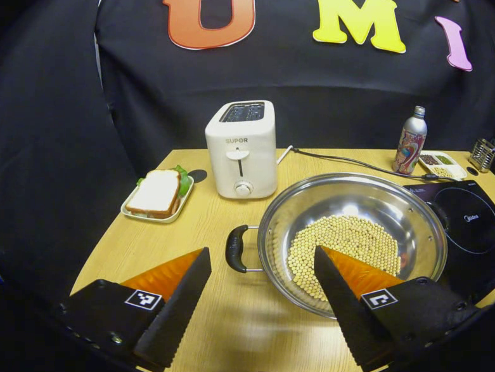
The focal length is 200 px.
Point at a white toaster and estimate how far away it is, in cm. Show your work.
Position in the image: (241, 132)
Endpoints: (209, 151), (276, 148)
Size in pixels = sqrt((276 - 209)^2 + (151 - 148)^2) = 67 px
Real size ≈ 10.8 cm
Distance = focal length * real size / size in pixels = 200 * 10.8 / 67 = 32.2 cm
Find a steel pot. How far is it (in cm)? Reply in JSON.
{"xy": [342, 193], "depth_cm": 31.5}
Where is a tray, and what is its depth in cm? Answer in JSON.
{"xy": [125, 212], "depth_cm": 31.3}
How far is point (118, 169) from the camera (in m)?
0.568
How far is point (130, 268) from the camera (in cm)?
22.6
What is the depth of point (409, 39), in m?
0.428
